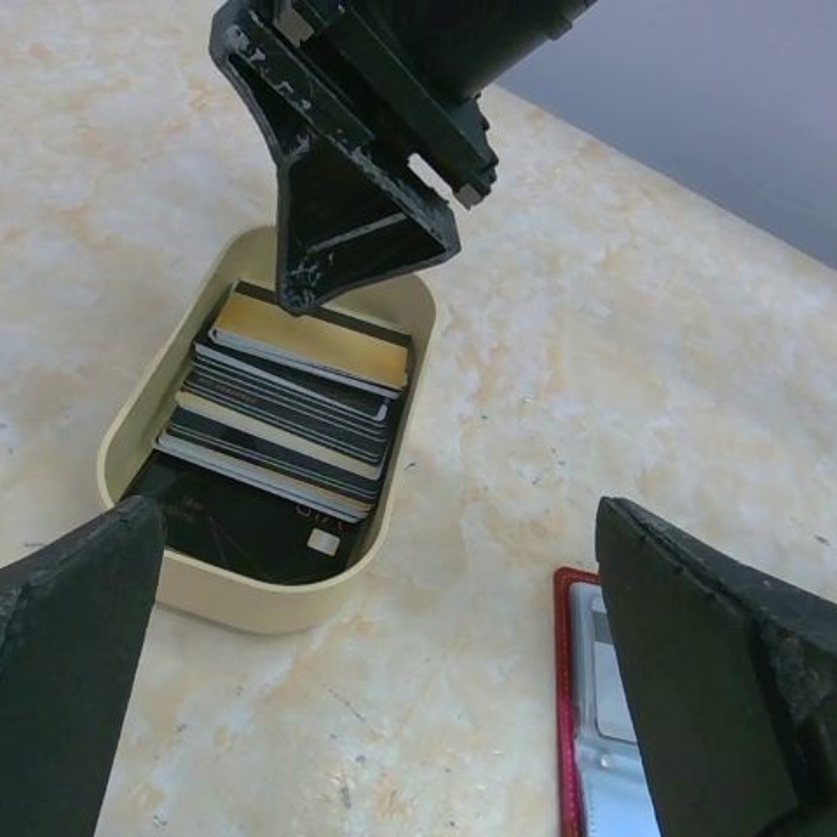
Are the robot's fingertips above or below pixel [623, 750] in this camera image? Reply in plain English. The robot's fingertips appear above pixel [623, 750] in the camera image.
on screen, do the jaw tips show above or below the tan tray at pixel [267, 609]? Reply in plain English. The jaw tips appear above the tan tray at pixel [267, 609] in the shot.
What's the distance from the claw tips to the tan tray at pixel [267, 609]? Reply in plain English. The distance from the fingertips to the tan tray is 4.7 in.
